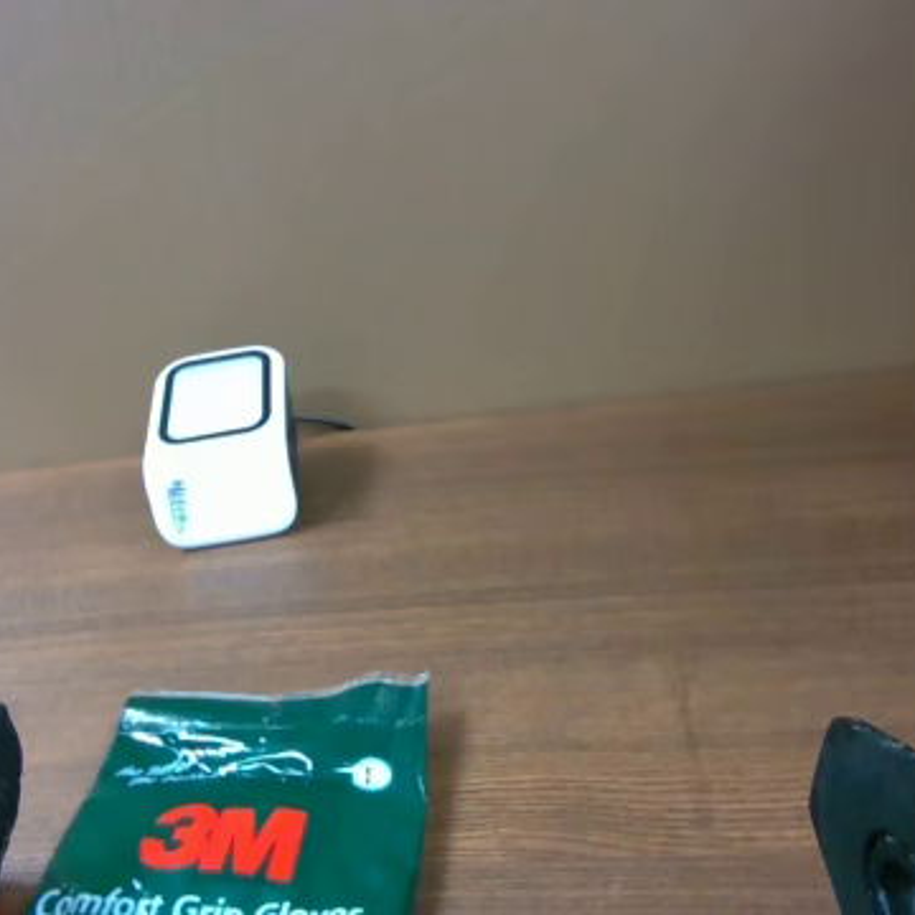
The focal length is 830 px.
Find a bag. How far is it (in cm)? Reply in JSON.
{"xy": [252, 814], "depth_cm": 30.2}
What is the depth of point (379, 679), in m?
0.352
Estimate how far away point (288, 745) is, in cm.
33.3
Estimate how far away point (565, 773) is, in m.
0.318
